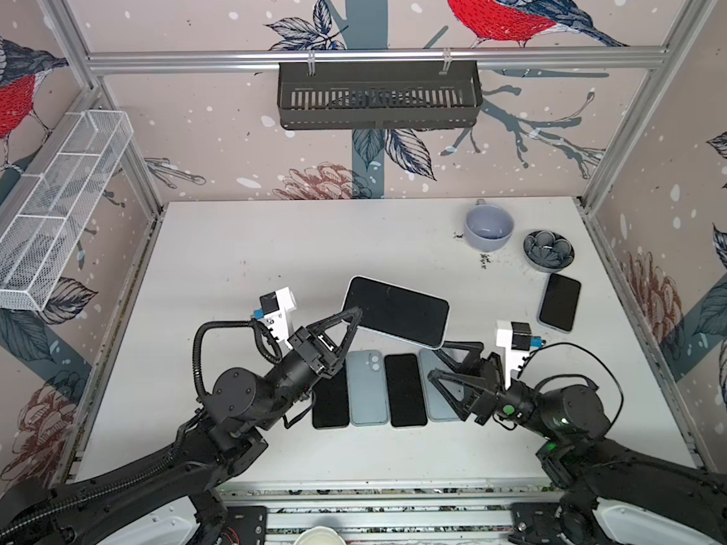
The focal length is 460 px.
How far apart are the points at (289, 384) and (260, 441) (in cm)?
8.3
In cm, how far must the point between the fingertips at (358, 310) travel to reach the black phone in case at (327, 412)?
31.7
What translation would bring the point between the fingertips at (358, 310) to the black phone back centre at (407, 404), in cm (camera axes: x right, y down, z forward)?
9.8, 21.6, 22.6
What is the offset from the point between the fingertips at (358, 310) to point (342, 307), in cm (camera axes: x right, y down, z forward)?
-2.4, -0.4, 0.0
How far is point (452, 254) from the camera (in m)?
1.15
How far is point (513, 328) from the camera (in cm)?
62.8
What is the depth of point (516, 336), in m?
0.62
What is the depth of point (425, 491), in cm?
80.7
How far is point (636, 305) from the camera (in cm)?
109.0
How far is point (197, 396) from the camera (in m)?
0.55
